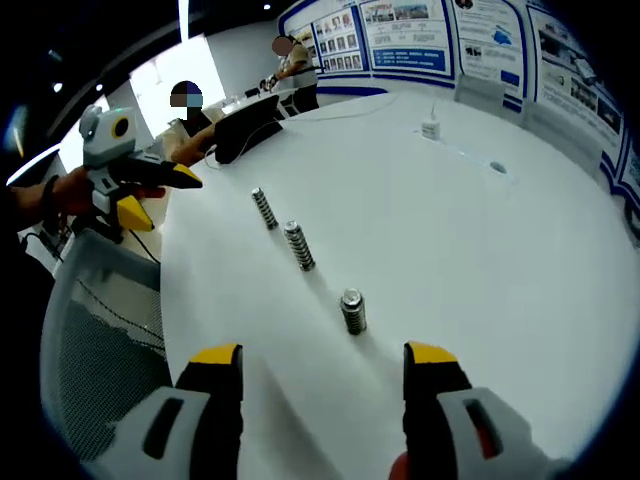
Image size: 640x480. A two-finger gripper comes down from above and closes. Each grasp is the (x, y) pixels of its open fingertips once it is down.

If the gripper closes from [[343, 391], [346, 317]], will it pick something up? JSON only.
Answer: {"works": false, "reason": "finger_hits_object"}

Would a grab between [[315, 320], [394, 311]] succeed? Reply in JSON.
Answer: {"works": true}

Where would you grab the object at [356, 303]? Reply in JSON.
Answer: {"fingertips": [[353, 284], [355, 352]]}

